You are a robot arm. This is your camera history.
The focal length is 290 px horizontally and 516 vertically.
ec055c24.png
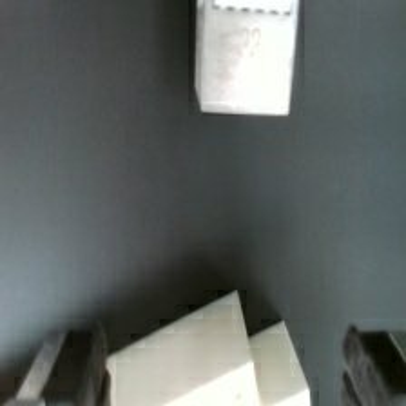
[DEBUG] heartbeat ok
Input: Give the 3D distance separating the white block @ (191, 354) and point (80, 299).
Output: 5.5 centimetres
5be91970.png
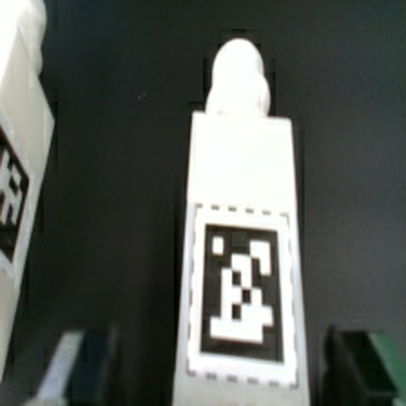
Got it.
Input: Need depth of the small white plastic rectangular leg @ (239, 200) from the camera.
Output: 8.0 centimetres
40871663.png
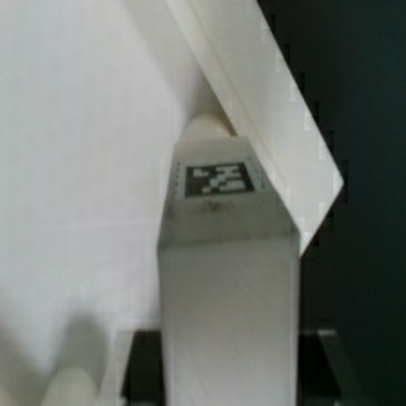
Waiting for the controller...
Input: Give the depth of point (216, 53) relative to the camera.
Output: 12.3 centimetres
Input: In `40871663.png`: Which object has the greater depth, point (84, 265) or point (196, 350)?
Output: point (84, 265)
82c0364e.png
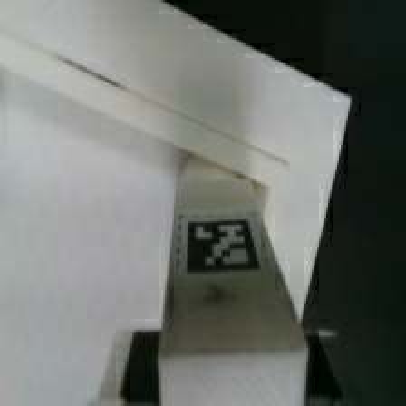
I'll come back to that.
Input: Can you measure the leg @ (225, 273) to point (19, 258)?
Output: 12.7 centimetres
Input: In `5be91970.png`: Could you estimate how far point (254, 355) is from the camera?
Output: 6.6 centimetres
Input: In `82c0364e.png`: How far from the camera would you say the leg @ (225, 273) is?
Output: 7.2 centimetres
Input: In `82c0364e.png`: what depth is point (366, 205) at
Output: 15.7 centimetres
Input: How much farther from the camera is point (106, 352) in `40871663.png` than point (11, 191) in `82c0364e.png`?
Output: 2.6 centimetres
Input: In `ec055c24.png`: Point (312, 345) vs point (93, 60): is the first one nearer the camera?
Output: no
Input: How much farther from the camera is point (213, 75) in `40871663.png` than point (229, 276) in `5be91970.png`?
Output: 5.2 centimetres
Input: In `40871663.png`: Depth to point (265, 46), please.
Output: 12.4 centimetres
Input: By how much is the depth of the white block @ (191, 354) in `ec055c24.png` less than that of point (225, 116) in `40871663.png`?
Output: 2.2 centimetres
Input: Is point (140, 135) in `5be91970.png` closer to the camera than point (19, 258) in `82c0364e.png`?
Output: yes
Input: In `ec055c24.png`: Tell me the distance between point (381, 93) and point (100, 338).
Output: 13.2 centimetres
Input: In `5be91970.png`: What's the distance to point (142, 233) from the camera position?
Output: 11.1 centimetres
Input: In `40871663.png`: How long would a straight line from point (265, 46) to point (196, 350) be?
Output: 8.7 centimetres
